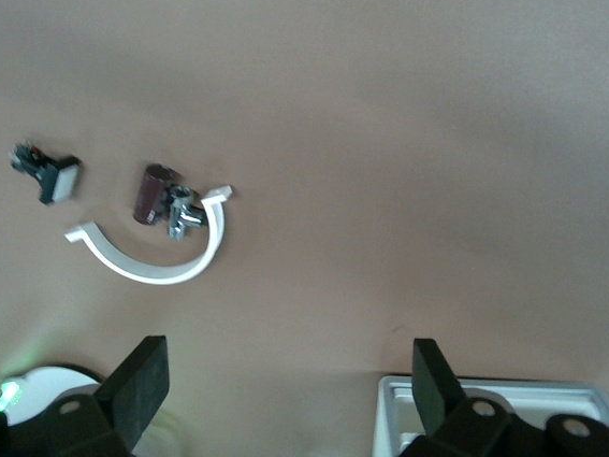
left/right shift for the white curved clip: Left: 179 millimetres
sensor-to-white curved clip distance: 491 millimetres
